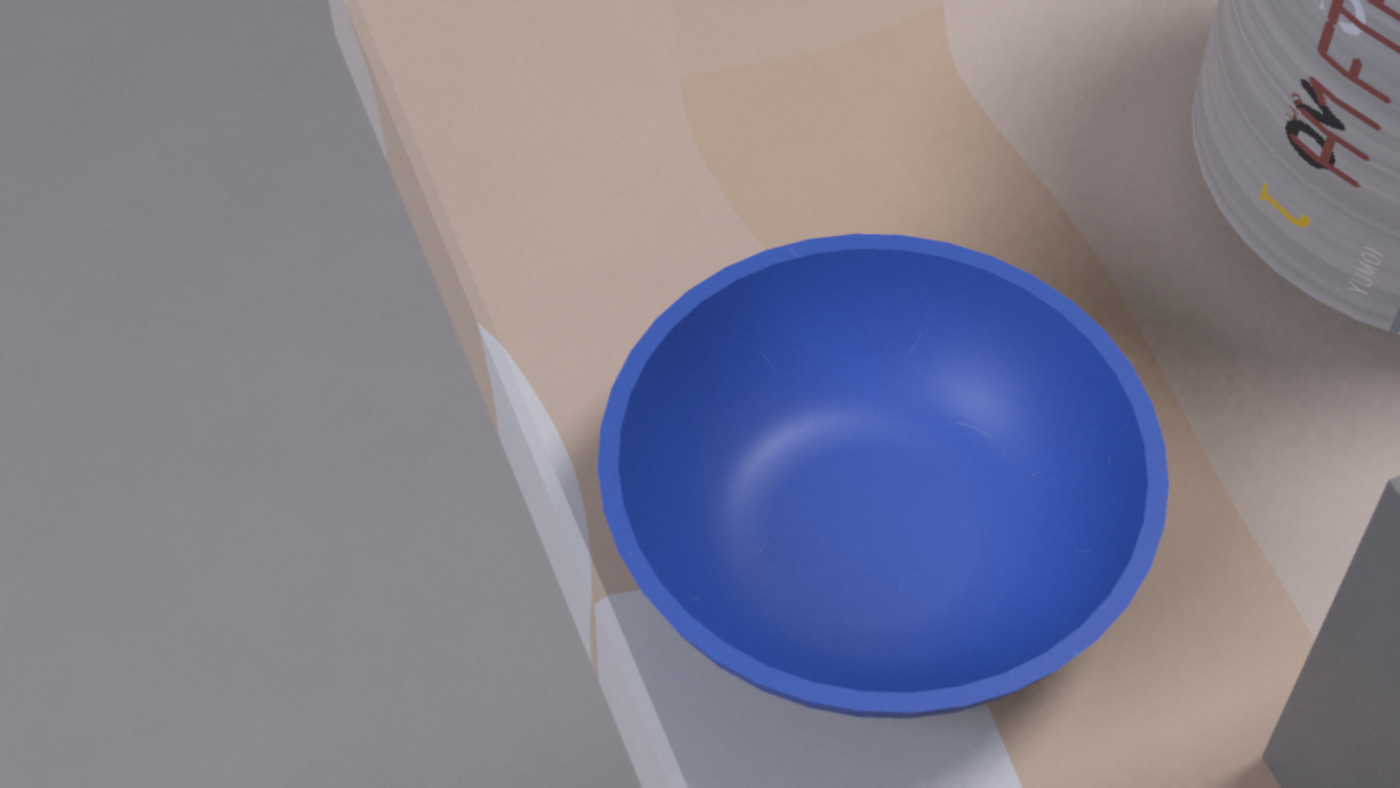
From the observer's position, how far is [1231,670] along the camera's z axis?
349mm

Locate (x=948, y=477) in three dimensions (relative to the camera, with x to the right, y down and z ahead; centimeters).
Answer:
(3.9, 1.3, 36.4)

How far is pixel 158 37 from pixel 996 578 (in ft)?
3.808

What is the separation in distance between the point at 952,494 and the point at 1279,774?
0.064 meters

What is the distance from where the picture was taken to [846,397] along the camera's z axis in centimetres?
37.0

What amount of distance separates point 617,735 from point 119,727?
24.7cm

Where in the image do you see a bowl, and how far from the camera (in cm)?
(882,475), 36.4 cm

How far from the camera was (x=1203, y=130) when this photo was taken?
15.50 inches

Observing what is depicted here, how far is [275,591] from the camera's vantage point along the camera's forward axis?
120.4cm

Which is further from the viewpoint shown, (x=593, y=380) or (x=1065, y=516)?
(x=593, y=380)

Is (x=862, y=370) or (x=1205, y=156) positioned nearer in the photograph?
(x=862, y=370)

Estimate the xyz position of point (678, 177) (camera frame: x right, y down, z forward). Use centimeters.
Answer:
(-0.4, -3.7, 40.3)

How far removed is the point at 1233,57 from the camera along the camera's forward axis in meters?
0.374

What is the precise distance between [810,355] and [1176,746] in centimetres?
8.2

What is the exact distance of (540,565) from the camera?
1.214 metres

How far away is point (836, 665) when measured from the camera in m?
0.343

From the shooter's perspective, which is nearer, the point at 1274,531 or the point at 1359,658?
the point at 1359,658

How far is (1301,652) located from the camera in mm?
351
